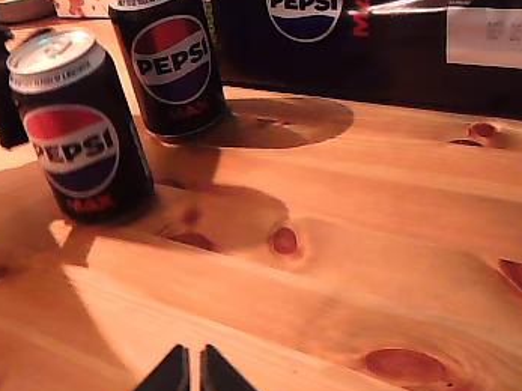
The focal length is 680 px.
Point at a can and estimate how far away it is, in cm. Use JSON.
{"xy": [63, 80], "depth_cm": 37.1}
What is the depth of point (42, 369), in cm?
35.9
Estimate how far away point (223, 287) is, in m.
0.37
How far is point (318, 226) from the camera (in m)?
0.39
